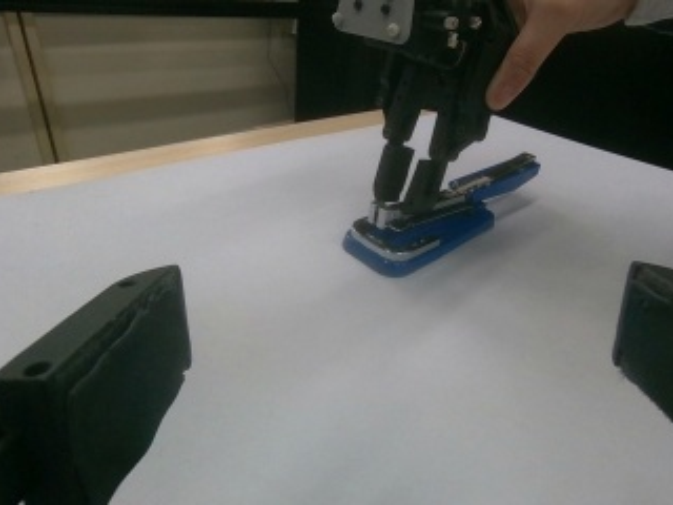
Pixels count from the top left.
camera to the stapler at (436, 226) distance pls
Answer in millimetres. 338 mm.
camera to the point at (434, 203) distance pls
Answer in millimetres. 311 mm.
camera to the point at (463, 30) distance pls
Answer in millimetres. 249 mm.
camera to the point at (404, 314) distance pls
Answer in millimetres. 274 mm.
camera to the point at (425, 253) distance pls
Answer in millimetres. 317 mm.
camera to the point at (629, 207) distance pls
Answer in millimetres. 447 mm.
